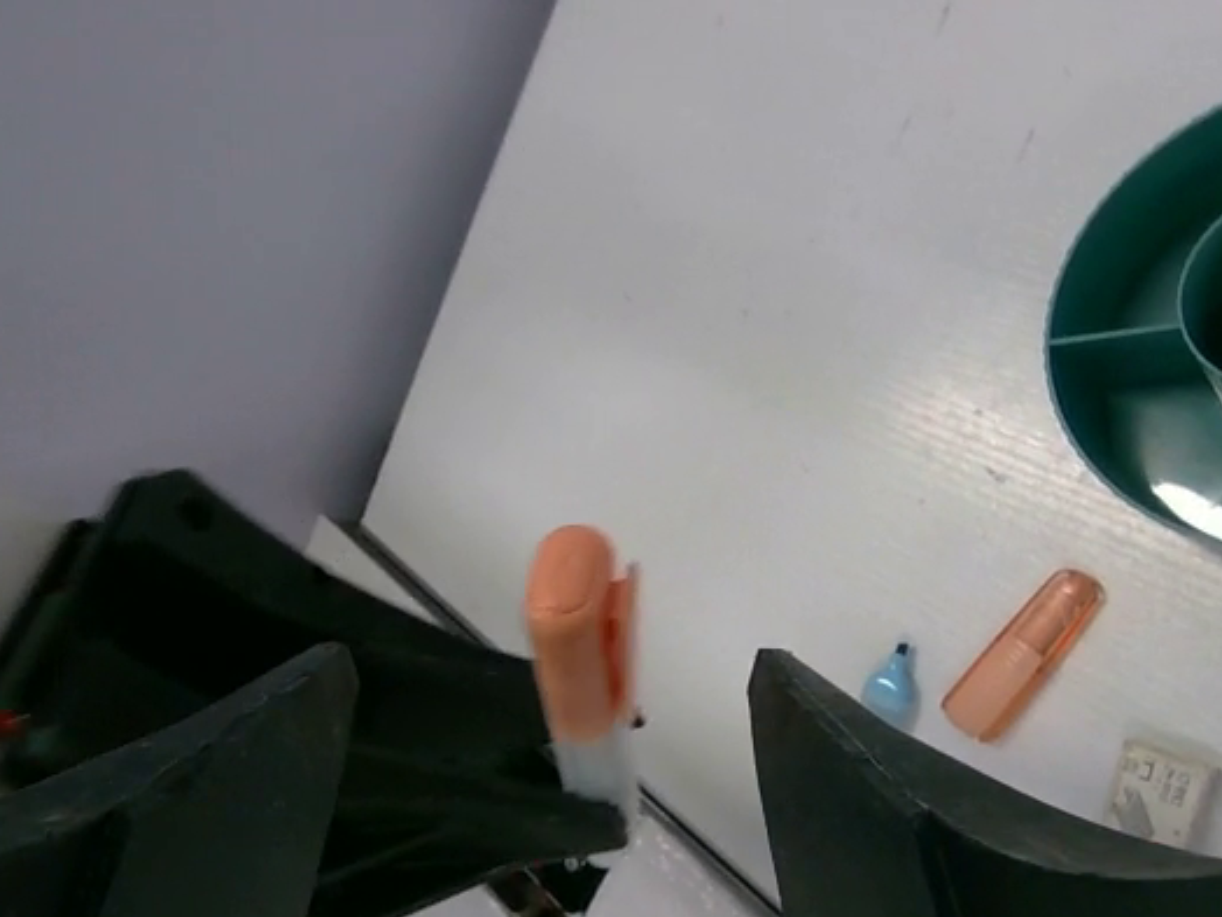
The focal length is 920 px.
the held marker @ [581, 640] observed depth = 16 centimetres
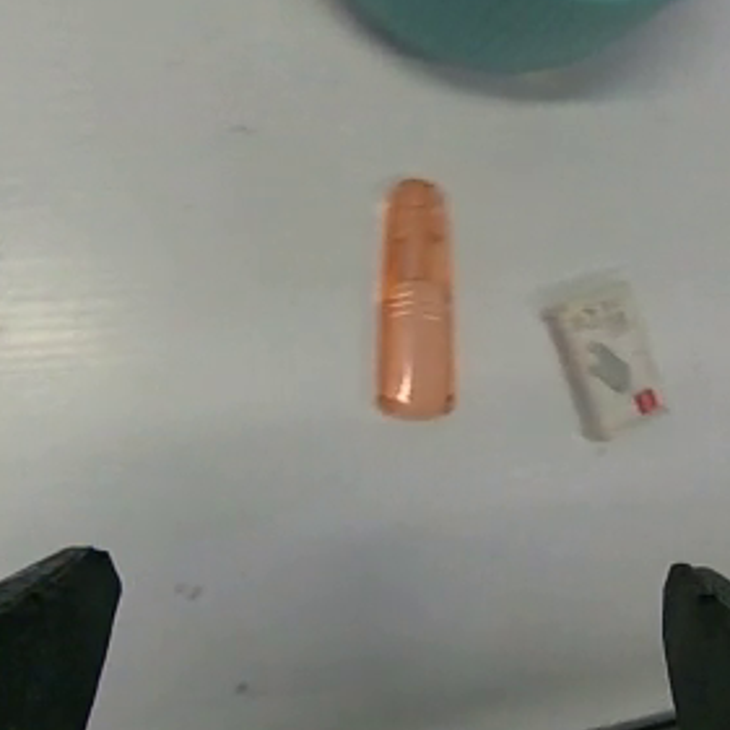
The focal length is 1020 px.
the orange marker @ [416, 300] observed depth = 36 centimetres
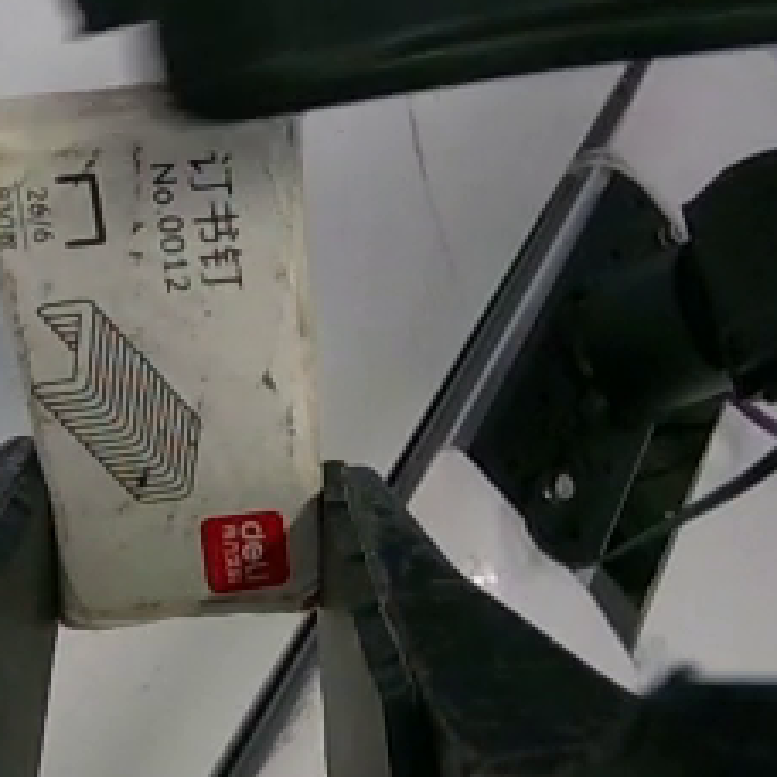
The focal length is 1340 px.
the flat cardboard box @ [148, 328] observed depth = 13 centimetres
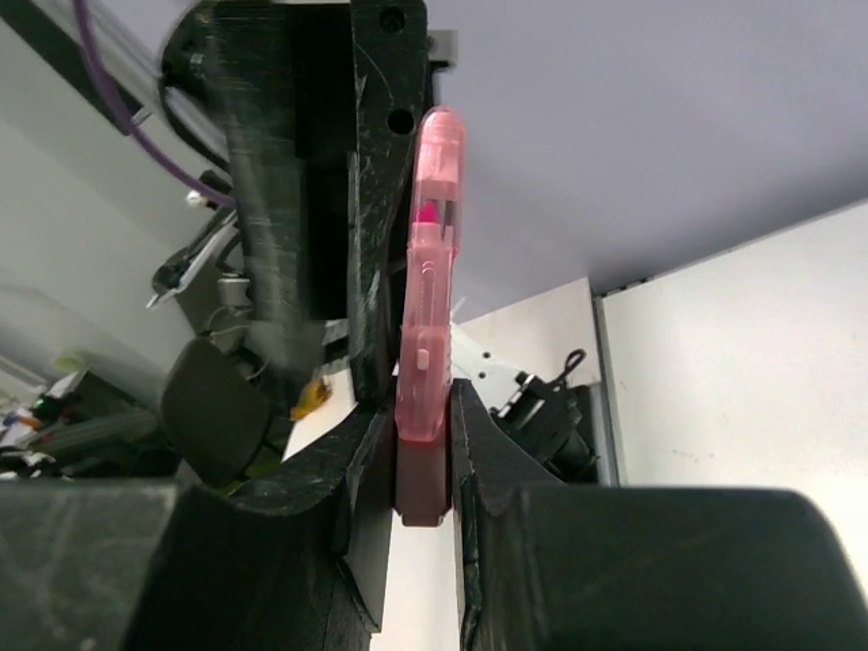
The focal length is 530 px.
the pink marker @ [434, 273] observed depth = 13 centimetres
